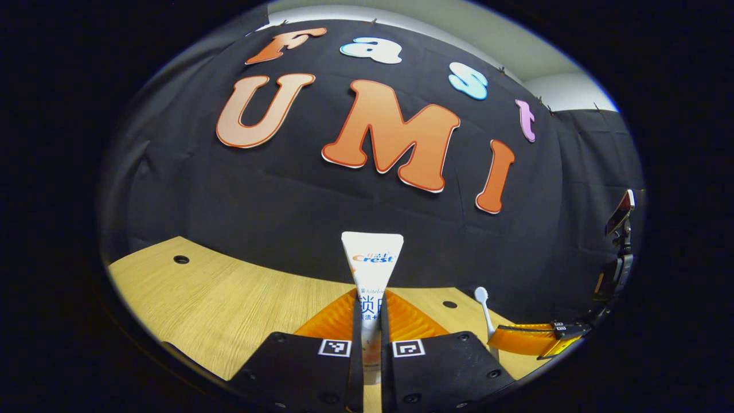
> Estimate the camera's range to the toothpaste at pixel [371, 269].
roughly 12.5 cm
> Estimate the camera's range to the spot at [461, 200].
roughly 60.0 cm
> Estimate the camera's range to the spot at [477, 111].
roughly 54.6 cm
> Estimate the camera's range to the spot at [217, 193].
roughly 46.7 cm
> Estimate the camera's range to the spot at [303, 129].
roughly 47.6 cm
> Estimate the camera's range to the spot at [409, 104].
roughly 50.9 cm
